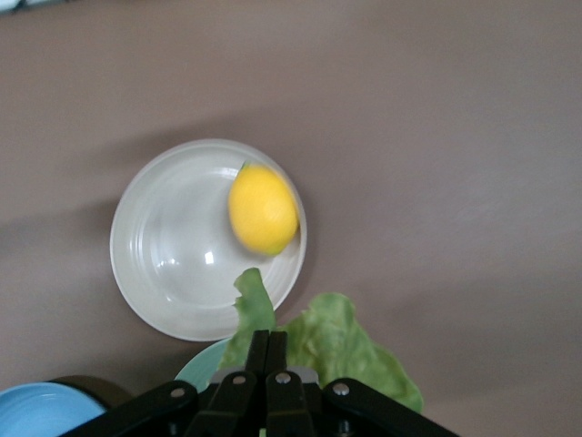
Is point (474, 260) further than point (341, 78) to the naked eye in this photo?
No

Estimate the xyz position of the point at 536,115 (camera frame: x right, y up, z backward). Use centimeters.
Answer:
(25.2, 10.9, -36.1)

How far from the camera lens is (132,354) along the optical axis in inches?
13.99

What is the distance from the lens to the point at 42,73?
0.424 meters

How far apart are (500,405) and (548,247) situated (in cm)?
15.6

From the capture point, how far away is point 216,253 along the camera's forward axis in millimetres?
361

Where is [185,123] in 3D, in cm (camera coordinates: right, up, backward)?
(-12.1, 10.9, -39.5)

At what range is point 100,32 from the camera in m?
0.426

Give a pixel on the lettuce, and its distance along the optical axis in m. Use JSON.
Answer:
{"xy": [336, 347], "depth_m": 0.155}

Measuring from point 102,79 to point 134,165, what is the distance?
119 mm

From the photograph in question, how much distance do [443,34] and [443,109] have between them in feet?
0.296

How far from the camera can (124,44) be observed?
1.380 feet

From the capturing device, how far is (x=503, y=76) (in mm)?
371

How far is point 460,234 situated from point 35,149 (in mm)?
481

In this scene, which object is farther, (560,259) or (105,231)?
(105,231)

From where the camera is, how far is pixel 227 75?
0.401 metres

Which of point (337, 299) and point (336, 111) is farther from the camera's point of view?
point (336, 111)

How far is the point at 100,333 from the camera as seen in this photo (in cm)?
36.2
